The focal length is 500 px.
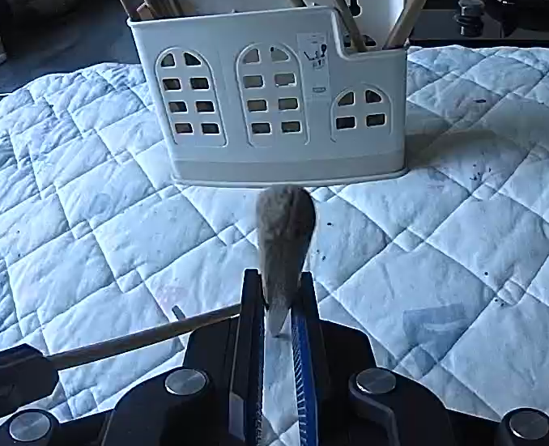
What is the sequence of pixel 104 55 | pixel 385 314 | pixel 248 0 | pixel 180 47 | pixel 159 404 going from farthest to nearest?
pixel 104 55
pixel 248 0
pixel 180 47
pixel 385 314
pixel 159 404

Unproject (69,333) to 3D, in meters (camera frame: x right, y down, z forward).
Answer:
(-0.132, 0.075, 0.300)

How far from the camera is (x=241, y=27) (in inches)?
12.00

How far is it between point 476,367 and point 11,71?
83.6 cm

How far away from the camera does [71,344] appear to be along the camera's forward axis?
0.293 m

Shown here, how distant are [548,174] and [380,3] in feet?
0.621

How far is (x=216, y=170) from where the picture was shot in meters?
0.394

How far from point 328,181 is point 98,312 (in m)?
0.197

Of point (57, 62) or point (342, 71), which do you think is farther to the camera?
point (57, 62)

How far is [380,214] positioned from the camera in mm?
353

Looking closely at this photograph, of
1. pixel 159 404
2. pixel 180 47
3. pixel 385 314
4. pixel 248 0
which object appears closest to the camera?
pixel 159 404

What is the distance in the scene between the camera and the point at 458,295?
0.289 metres

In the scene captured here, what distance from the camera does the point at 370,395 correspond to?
81mm

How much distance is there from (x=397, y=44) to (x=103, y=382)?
0.931 ft

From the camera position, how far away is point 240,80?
0.334 m

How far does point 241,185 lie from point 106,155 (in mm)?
153

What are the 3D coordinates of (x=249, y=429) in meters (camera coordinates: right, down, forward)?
(-0.004, 0.034, 0.078)

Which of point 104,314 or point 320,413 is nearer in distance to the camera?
point 320,413

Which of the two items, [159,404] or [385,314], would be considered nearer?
[159,404]

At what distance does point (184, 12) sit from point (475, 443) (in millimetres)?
366

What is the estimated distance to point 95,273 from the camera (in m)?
0.340

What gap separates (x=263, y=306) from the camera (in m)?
0.120

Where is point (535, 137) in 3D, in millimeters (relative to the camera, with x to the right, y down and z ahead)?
(231, -70, 394)
